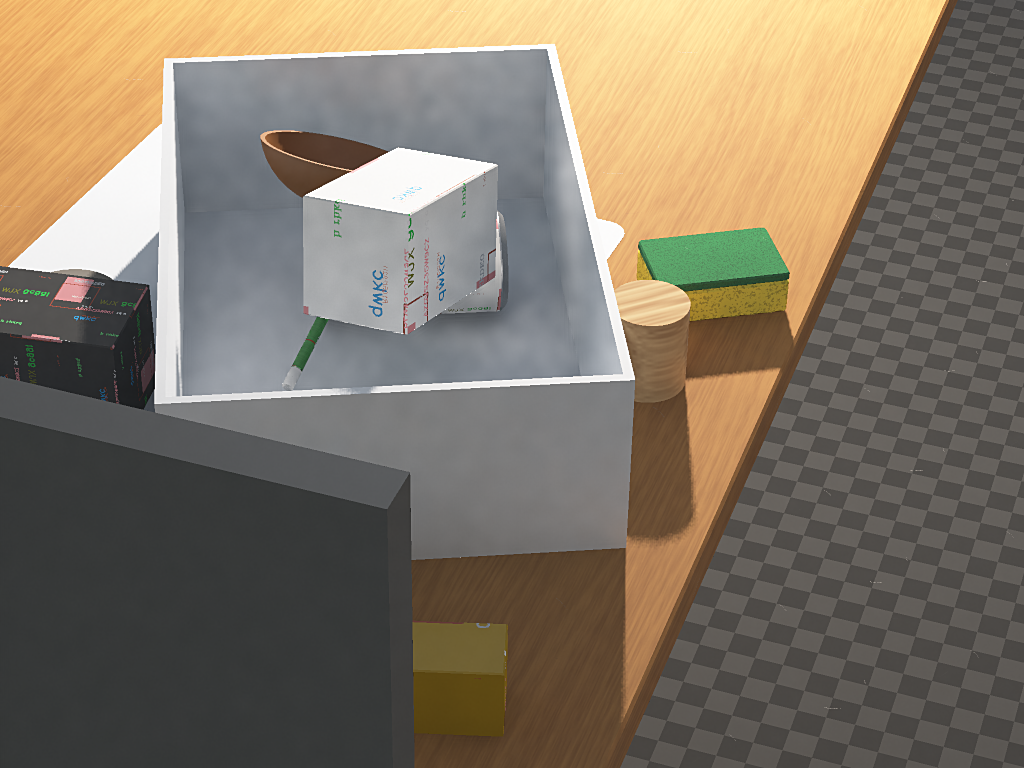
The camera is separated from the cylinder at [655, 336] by 1.47 metres.
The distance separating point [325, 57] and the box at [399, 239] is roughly 0.27 metres.
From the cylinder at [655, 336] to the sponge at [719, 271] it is 0.11 metres.
